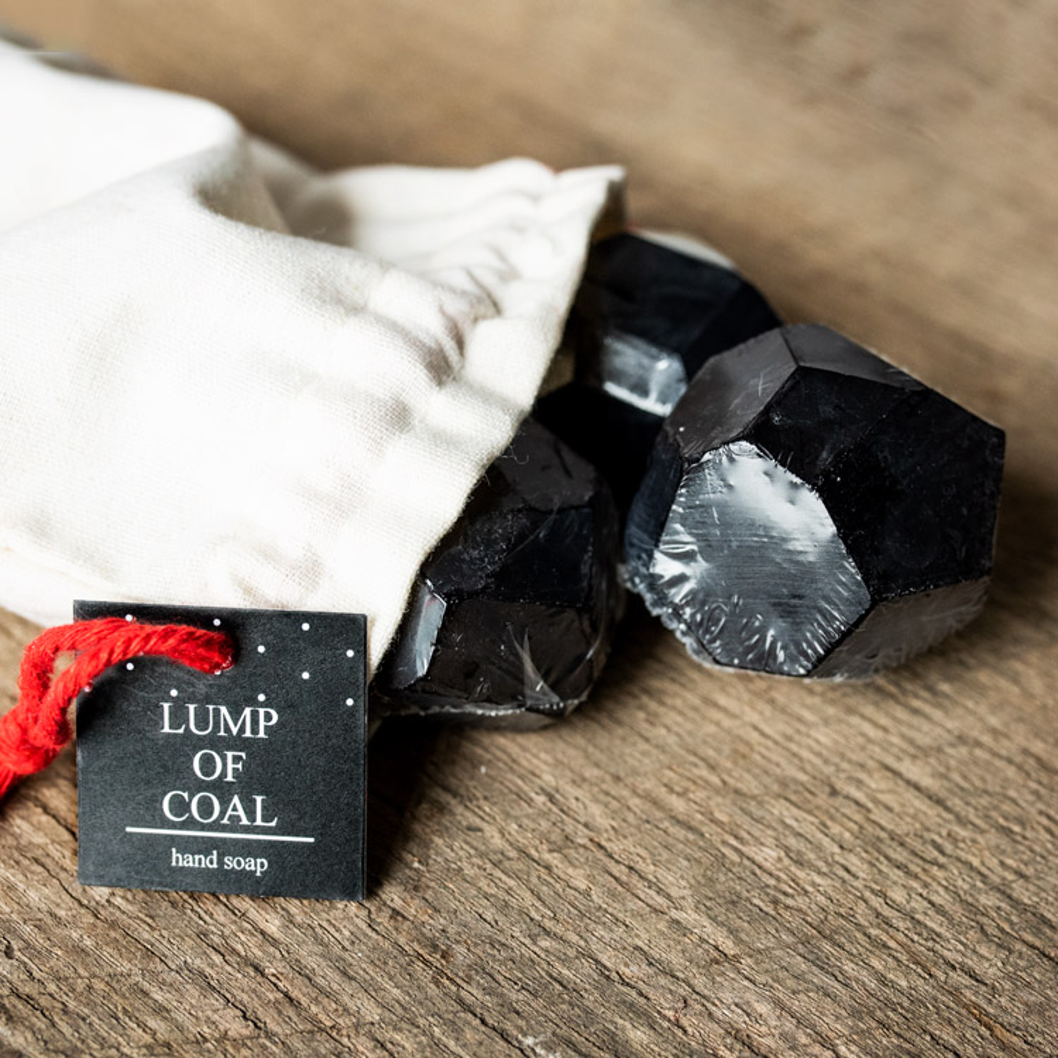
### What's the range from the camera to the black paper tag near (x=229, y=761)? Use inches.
About 9.6 inches.

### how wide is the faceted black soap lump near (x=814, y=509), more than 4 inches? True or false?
False.

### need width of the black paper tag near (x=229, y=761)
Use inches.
About 1.9 inches.

